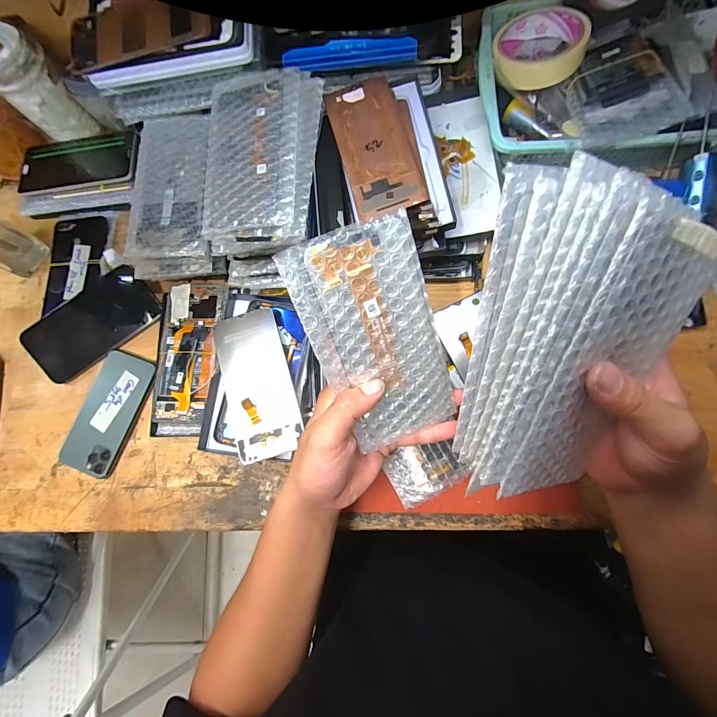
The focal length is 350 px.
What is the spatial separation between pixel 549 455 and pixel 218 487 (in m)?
0.334

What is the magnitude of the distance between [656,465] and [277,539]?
26.9 cm

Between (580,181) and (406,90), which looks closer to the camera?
(580,181)

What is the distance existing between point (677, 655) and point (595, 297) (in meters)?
0.300

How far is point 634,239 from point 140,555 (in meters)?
1.302

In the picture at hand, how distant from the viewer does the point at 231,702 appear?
0.272 metres

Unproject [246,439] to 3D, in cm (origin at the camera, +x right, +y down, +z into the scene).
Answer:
(-11.5, 8.4, 35.8)

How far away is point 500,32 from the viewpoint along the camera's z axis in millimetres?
382

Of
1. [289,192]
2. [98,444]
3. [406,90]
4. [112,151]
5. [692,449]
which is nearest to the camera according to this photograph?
[692,449]

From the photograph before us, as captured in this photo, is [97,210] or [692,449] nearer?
[692,449]

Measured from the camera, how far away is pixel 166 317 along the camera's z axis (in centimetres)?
40.9

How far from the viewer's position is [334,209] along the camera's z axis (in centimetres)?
38.5

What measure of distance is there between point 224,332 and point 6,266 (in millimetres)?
321

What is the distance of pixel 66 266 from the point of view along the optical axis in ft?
1.445

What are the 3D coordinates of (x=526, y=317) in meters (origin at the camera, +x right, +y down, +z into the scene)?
(0.091, -0.022, 0.189)

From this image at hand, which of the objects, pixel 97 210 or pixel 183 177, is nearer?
pixel 183 177

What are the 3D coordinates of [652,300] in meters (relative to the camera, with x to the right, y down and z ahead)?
(0.152, -0.030, 0.180)

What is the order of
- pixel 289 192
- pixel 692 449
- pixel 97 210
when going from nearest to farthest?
pixel 692 449 < pixel 289 192 < pixel 97 210

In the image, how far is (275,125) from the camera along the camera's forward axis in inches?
12.85

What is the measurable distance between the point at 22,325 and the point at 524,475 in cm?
60.3

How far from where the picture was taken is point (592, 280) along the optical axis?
16.9 centimetres

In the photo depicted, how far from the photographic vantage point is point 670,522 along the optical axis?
0.235 m

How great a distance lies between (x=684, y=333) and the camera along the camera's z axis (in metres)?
0.373
